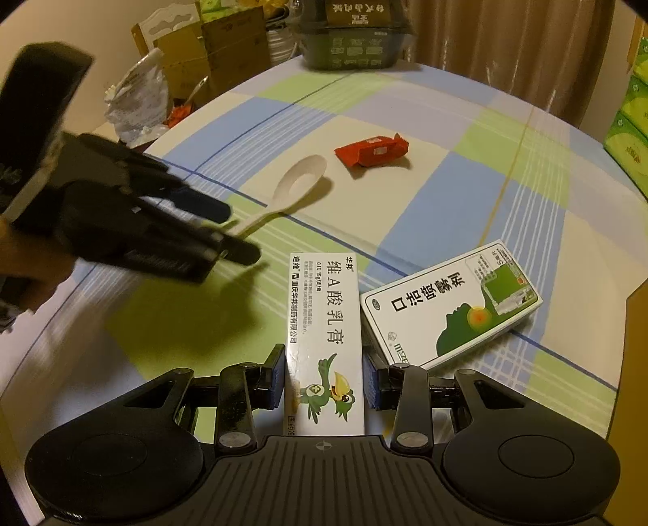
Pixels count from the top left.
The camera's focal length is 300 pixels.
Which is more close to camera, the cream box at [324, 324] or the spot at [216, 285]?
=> The cream box at [324, 324], I think.
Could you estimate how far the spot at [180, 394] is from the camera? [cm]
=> 7.2 centimeters from the camera.
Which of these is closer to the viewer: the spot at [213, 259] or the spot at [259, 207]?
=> That would be the spot at [213, 259].
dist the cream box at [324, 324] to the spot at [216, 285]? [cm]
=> Best guess: 11.1 centimeters.
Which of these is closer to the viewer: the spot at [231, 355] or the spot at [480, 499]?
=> Pretty sure it's the spot at [480, 499].
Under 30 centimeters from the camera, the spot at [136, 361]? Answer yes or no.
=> yes
